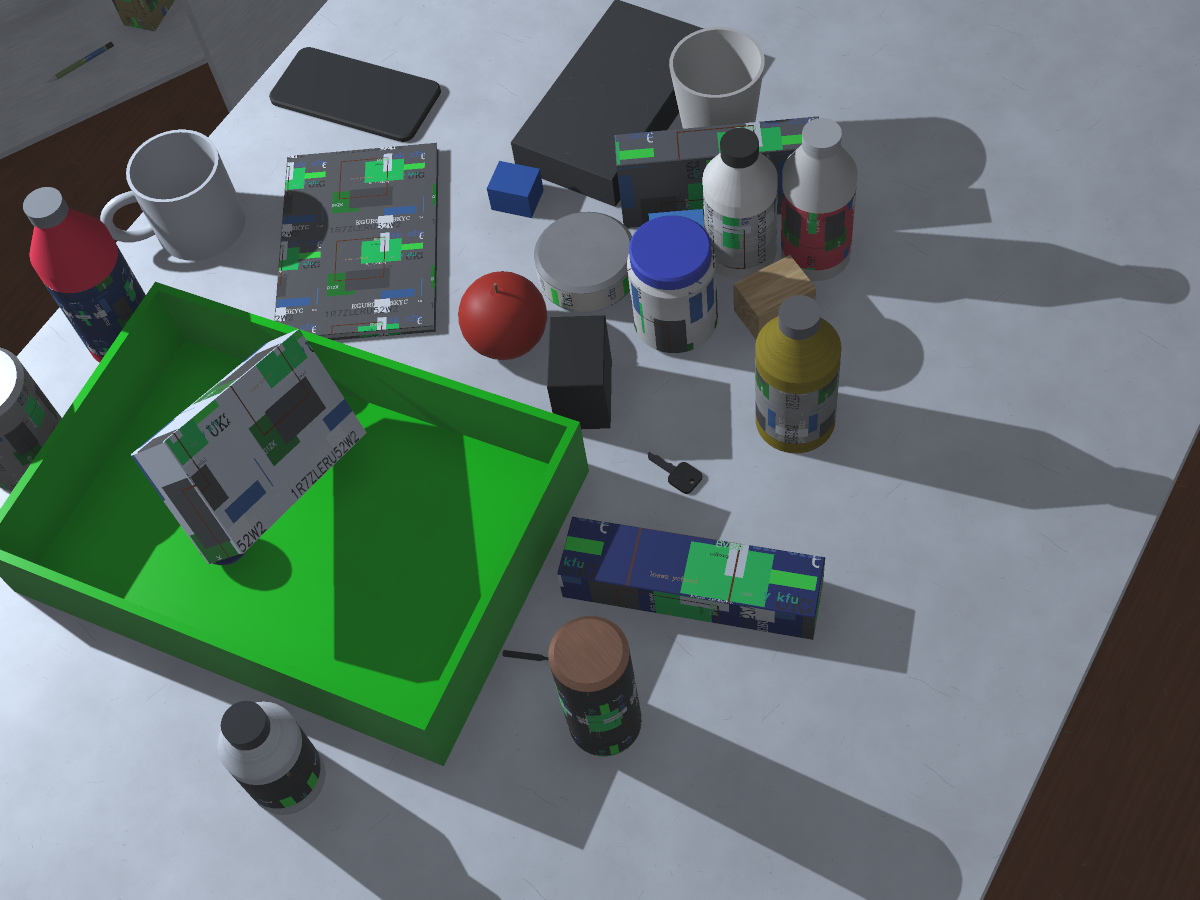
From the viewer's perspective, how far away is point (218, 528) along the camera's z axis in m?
1.110

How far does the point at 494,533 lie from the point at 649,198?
12.66 inches

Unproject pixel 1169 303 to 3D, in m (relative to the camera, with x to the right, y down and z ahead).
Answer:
(0.461, -0.119, 1.265)

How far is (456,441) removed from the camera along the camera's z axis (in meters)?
1.255

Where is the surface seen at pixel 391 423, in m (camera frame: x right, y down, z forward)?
(-0.169, -0.022, 1.269)

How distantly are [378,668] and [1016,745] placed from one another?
0.463 metres

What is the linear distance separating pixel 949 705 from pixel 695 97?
0.527 meters

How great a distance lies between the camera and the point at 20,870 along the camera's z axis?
43.73 inches

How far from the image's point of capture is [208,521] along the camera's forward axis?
1.110 meters

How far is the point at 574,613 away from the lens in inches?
46.19

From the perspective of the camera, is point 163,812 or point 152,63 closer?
point 163,812

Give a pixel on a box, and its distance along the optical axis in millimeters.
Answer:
(580, 370), 1203 millimeters

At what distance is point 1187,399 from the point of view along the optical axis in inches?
48.00

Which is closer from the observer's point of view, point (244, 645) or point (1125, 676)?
point (244, 645)

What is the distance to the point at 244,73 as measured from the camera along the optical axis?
2.286 metres

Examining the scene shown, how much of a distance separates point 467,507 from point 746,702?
26.8cm

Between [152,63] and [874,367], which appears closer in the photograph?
[874,367]

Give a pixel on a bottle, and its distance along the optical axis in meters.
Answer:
(270,756), 1.042 meters

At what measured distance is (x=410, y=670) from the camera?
45.61 inches
